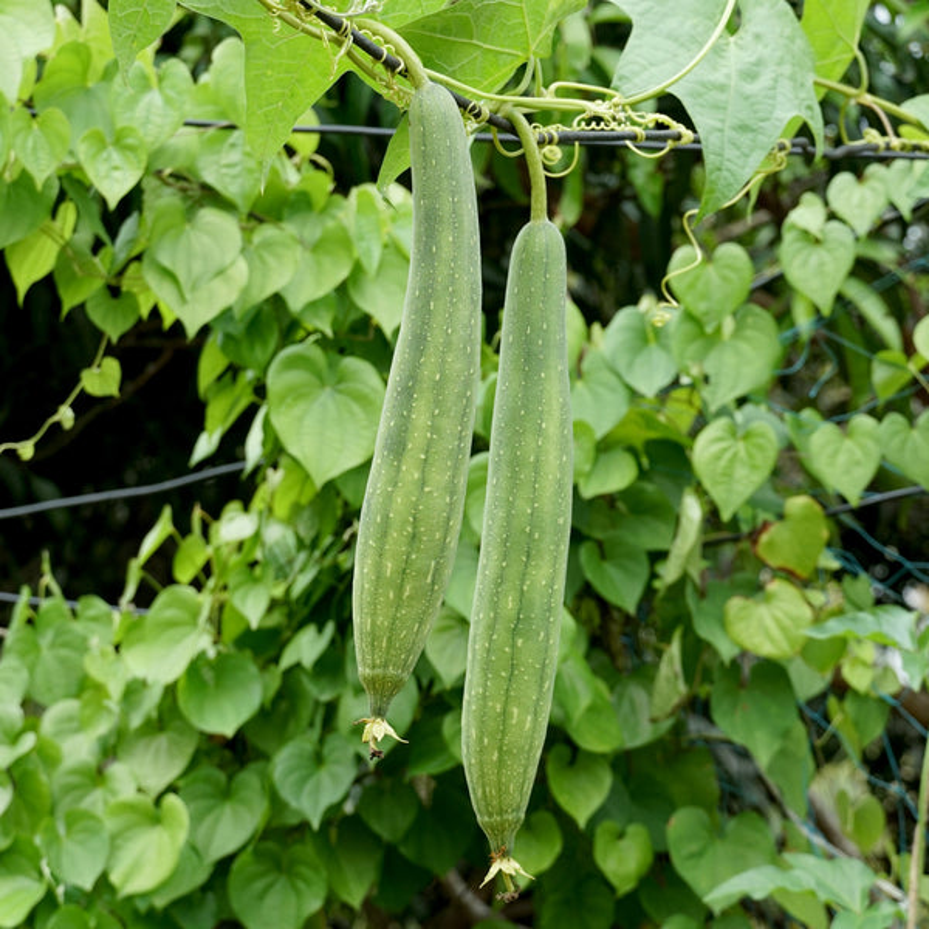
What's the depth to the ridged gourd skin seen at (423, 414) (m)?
0.836 metres.
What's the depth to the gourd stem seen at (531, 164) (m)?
0.906 metres.
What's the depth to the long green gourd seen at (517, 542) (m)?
0.857 metres.
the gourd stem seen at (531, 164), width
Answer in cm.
0.8 centimetres.
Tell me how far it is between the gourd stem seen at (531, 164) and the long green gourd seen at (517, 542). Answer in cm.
19.9 centimetres.
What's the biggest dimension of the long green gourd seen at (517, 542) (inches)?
14.9 inches.
